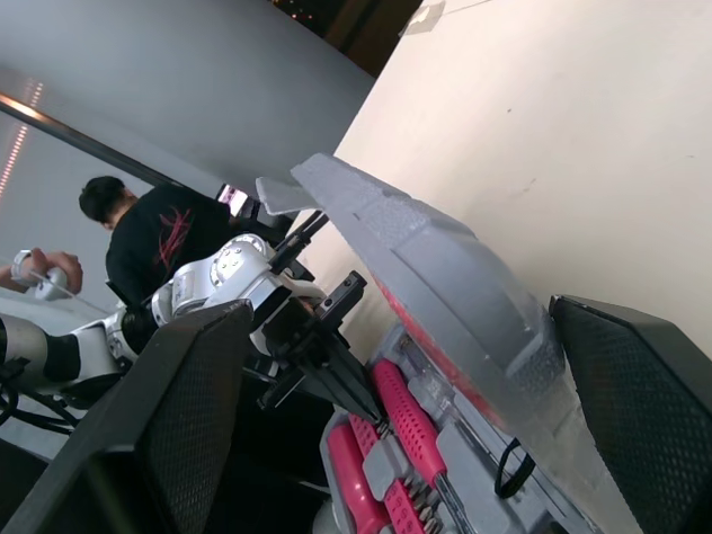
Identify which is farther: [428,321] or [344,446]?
[344,446]

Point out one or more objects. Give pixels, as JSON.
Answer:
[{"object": "black shirt", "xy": [156, 252]}]

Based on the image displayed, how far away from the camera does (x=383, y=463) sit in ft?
0.85

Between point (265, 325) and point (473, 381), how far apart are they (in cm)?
22.0

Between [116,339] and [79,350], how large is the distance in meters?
0.03

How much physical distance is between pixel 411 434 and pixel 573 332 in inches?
7.29

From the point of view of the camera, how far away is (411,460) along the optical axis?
244 millimetres

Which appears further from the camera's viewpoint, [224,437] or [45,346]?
[45,346]

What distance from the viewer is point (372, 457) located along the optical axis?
0.889 feet

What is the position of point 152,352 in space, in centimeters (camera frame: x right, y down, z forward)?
(-3.2, 1.3, 6.8)

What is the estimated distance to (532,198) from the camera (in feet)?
0.88

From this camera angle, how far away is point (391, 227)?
10.1cm

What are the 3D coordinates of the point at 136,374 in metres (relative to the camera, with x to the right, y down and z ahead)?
(-0.032, 0.016, 0.064)

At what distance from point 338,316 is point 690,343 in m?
0.24

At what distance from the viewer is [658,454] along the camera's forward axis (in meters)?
0.06

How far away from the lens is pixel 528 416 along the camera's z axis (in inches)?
3.62

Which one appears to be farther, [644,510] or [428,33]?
[428,33]

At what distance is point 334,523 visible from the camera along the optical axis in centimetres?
32.1
